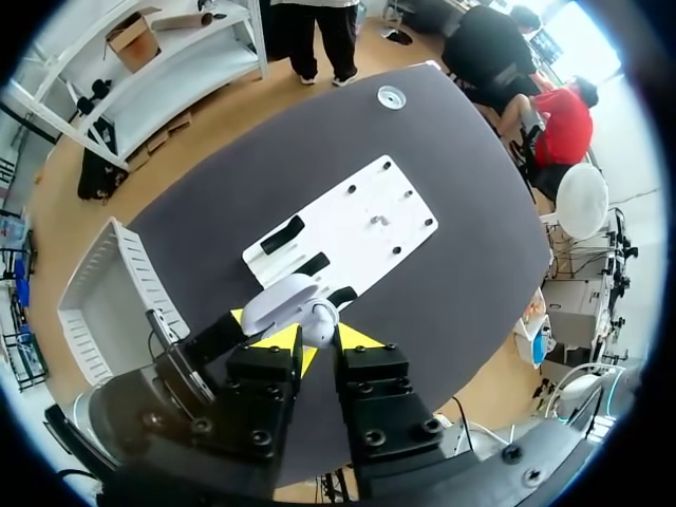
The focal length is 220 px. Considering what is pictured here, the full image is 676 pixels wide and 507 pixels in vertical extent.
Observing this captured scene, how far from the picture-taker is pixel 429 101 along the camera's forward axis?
400mm

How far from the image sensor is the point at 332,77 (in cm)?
120.8

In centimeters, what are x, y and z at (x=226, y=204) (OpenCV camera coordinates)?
(-16.0, -6.8, 33.4)

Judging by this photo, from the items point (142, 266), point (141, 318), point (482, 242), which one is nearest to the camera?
point (142, 266)

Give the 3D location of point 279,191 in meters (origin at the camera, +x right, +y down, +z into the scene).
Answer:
(-0.073, -0.087, 0.344)

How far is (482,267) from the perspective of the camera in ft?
1.215

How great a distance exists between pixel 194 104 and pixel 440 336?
1.741 meters

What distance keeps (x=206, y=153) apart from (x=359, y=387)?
135.7 cm

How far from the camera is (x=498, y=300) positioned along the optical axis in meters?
0.370

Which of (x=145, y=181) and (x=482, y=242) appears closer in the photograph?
(x=482, y=242)

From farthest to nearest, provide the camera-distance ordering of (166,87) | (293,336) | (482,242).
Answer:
(166,87), (482,242), (293,336)

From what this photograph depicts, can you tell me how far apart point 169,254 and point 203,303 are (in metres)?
0.106

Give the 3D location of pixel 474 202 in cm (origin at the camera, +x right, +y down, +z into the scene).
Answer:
(31.1, -9.2, 38.2)

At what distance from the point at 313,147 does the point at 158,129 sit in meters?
1.396

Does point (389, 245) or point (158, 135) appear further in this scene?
point (158, 135)

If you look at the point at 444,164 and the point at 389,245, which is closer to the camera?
the point at 389,245

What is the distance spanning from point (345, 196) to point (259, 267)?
0.173m

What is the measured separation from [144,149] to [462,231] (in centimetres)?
170.2

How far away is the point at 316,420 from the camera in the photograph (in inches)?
12.24

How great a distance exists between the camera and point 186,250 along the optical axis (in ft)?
1.049

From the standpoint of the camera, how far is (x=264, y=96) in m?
1.145

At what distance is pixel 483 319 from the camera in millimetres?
362

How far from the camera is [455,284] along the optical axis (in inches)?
14.17
